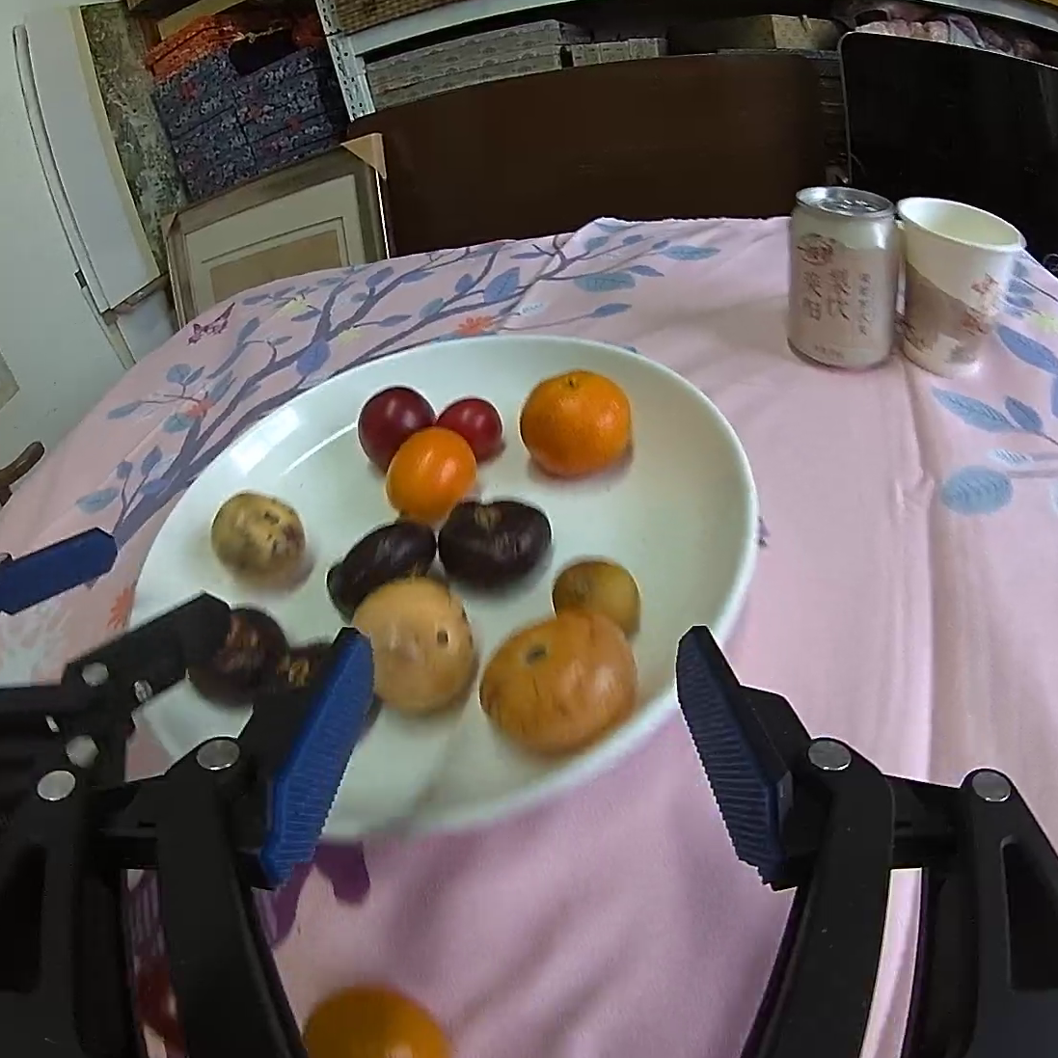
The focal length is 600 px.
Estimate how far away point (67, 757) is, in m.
0.08
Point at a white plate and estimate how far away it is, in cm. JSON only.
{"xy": [698, 447], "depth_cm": 23.0}
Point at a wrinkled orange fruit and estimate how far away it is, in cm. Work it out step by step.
Pixel: (558, 681)
Endpoints: (496, 727), (628, 639)
Span in the image = √((628 − 496)² + (727 − 639)²) = 159 px
Physical span ≈ 4.3 cm
Distance = focal length × physical span / span in the image = 600 × 4.3 / 159 = 16.2 cm
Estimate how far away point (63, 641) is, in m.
0.25
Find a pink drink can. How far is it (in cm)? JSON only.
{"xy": [840, 278], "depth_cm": 25.7}
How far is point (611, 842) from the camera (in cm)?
14.8
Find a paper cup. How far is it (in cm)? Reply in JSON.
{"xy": [954, 283], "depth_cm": 22.7}
